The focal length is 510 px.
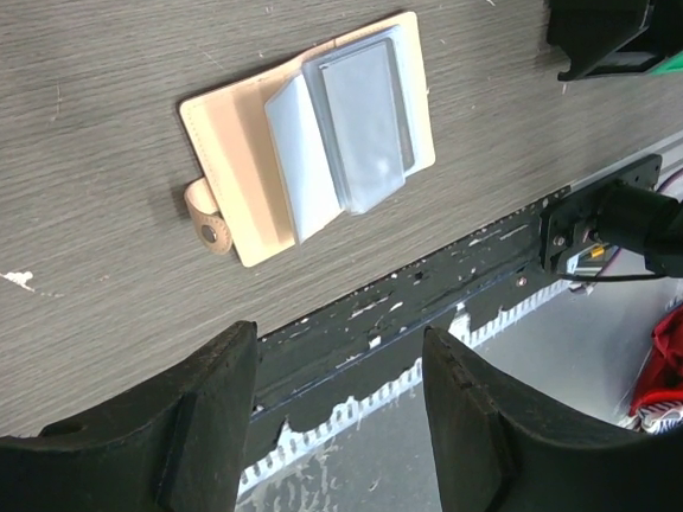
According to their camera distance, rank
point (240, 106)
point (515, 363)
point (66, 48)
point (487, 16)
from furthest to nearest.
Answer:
point (515, 363)
point (487, 16)
point (240, 106)
point (66, 48)

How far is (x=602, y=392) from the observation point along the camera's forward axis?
0.755 metres

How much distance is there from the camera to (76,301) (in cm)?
26.8

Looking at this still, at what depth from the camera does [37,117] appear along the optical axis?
9.00 inches

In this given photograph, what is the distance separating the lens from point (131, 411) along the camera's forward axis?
8.0cm

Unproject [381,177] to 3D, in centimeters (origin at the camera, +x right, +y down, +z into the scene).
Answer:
(2.6, -5.1, 33.2)

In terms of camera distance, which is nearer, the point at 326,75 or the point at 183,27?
the point at 183,27

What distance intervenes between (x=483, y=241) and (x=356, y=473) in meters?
0.240

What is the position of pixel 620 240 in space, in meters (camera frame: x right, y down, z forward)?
(0.278, -0.016, 0.505)

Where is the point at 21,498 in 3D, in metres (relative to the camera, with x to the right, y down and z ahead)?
(-0.029, 0.022, 0.046)

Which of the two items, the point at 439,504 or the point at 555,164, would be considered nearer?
the point at 555,164

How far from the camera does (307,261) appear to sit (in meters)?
0.347

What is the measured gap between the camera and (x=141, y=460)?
63 millimetres

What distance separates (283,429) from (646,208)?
392mm

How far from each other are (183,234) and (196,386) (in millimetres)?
209

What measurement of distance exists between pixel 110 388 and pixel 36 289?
76 mm

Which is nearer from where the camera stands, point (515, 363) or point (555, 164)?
point (555, 164)

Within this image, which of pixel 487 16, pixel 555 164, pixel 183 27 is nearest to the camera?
pixel 183 27

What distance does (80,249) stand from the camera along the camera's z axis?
25.9 centimetres

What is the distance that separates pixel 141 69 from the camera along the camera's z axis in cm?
24.5

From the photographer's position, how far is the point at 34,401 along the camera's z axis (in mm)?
275

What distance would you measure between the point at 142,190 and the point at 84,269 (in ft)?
0.167

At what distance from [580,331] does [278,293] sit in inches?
17.64
